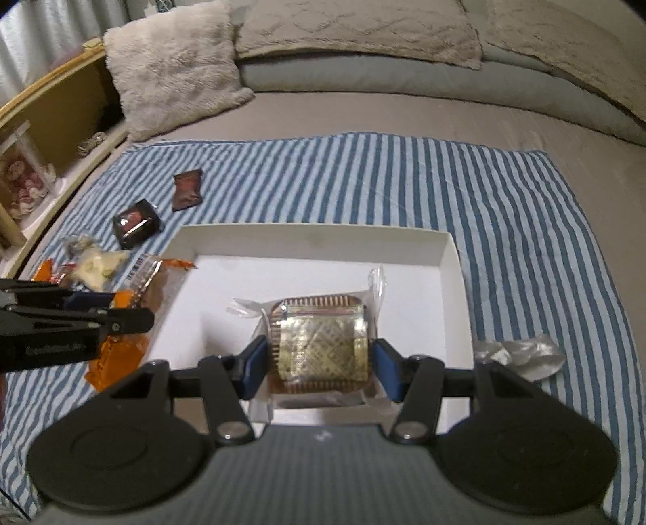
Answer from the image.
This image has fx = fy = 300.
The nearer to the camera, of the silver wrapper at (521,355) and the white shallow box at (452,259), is the silver wrapper.
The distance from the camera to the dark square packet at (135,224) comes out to 0.383 m.
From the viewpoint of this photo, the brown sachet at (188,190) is 0.441 m away.
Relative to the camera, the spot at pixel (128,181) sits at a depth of 0.486 m.
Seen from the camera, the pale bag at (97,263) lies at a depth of 0.344 m.
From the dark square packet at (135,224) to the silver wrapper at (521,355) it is 0.489 m.
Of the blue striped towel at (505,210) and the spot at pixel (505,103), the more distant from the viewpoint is the spot at pixel (505,103).
